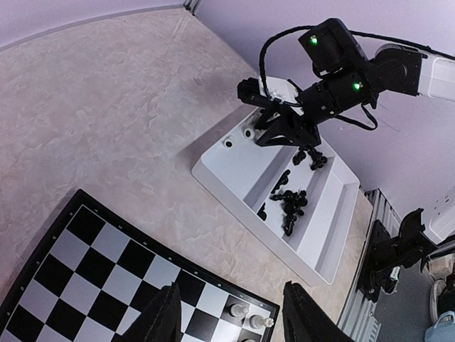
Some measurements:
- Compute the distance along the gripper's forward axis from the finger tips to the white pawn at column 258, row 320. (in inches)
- 3.7 inches
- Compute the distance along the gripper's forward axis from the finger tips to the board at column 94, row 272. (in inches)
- 3.3 inches
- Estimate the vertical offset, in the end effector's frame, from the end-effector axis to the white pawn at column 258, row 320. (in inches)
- down by 7.3 inches
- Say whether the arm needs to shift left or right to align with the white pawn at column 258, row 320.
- right
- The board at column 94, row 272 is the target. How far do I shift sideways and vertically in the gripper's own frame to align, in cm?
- left by 13.3 centimetres; down by 9.4 centimetres
